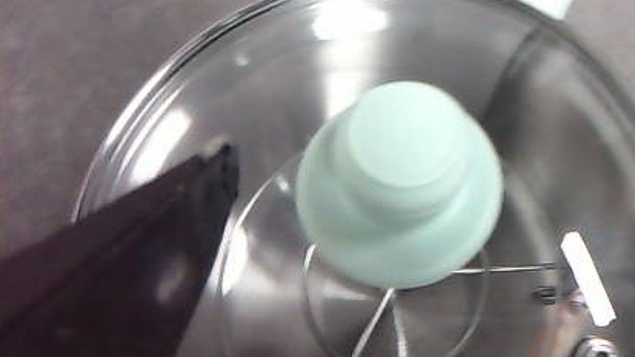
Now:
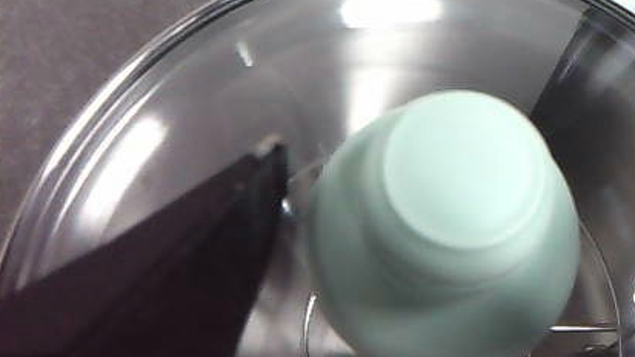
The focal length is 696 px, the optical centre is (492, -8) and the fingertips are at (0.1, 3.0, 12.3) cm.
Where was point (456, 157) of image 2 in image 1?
[400, 127]
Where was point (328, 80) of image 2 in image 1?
[308, 82]
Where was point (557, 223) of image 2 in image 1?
[475, 167]
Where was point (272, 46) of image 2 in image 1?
[263, 58]
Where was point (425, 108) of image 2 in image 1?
[376, 95]
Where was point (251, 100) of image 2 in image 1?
[249, 101]
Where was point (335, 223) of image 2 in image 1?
[318, 184]
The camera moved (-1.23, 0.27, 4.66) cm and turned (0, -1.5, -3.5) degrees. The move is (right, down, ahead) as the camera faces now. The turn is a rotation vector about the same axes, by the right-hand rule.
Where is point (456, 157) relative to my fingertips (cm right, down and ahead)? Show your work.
Same point in image 1: (400, 127)
Lens distortion: small
Without the rotation = (400, 127) rotated by (0, 1.5, 3.5) degrees = (410, 121)
Disparity in x = 410 − 456 = -46 px
Pixels from centre = 410 − 492 = -82 px
Depth = (focal length × move right − pixels from centre × move ahead) / disparity = (696 × (-1.23) − (-82) × 4.66) / (-46) = (-856.08 − (-382.12)) / (-46) = -473.96 / (-46) = 10.3 cm
Right of the camera = (x − centre x) × depth / focal length = (456 − 492) × 10.3 / 696 = -0.5 cm
Down from the camera = (y − centre y) × depth / focal length = (157 − (-8)) × 10.3 / 696 = 2.4 cm
Offset = (right, down, depth) − fingertips = (-0.5, 2.4, 10.3) − (0.1, 3.0, 12.3) = (-0.6, -0.6, -2.0) cm
Would the fingertips close on that exact spot? maybe
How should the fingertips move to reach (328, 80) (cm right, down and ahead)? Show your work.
Same point in image 1: (308, 82)
Lens distortion: small
Without the rotation = (308, 82) rotated by (0, 1.5, 3.5) degrees = (322, 71)
Disparity in y = 71 − 80 = -9 px, too small to triangulate
Estimated depth ≈ 17.3 cm
Right of the camera = (x − centre x) × depth / focal length = (328 − 492) × 17.3 / 696 = -4.1 cm
Down from the camera = (y − centre y) × depth / focal length = (80 − (-8)) × 17.3 / 696 = 2.2 cm
Offset = (right, down, depth) − fingertips = (-4.1, 2.2, 17.3) − (0.1, 3.0, 12.3) = (-4.2, -0.8, 5.0) cm
Would the fingertips close on that exact spot? no
